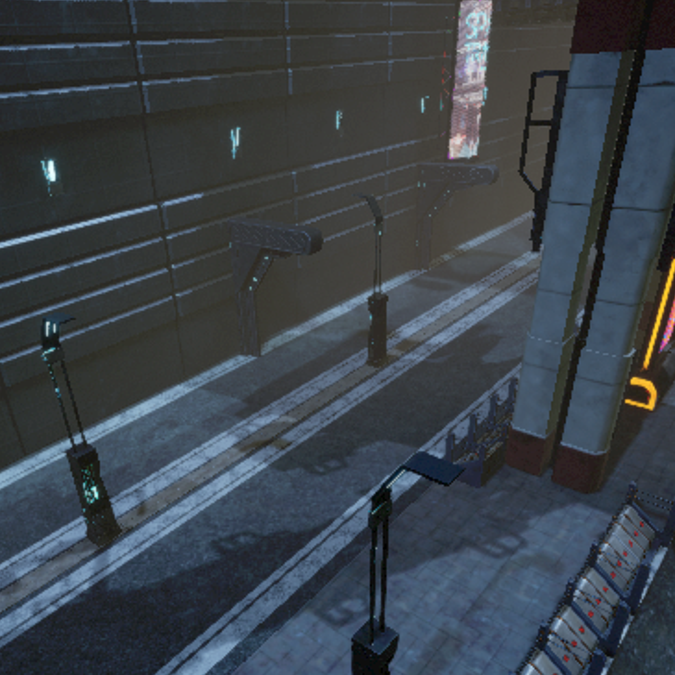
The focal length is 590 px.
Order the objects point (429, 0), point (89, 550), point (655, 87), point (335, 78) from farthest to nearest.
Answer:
1. point (429, 0)
2. point (335, 78)
3. point (89, 550)
4. point (655, 87)

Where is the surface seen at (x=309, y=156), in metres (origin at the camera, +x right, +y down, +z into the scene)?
(-1.19, -6.54, 23.19)

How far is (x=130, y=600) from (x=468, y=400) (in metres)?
11.7

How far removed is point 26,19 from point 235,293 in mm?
9692

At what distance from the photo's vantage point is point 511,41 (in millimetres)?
33336

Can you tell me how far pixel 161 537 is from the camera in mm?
12986

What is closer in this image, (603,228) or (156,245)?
(603,228)

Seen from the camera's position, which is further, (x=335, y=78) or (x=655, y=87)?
(x=335, y=78)

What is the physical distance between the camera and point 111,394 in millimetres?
18017

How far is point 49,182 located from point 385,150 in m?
15.4

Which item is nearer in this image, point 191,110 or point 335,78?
point 191,110

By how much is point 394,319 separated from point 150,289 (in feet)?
34.7

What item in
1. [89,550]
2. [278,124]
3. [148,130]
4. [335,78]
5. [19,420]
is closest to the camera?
[89,550]

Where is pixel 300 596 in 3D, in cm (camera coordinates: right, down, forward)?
(-77, 530, 1142)

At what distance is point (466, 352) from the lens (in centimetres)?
2195

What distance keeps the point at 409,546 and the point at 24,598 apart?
8.34m

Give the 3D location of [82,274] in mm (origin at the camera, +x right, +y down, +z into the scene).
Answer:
(-7162, -1681, 16249)

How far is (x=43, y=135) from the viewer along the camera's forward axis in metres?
15.0

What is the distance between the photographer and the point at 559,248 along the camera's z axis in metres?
13.1

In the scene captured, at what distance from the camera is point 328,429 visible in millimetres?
17235

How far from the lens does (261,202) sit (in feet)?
70.0

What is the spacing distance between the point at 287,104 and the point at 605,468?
50.9ft

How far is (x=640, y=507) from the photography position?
14027mm
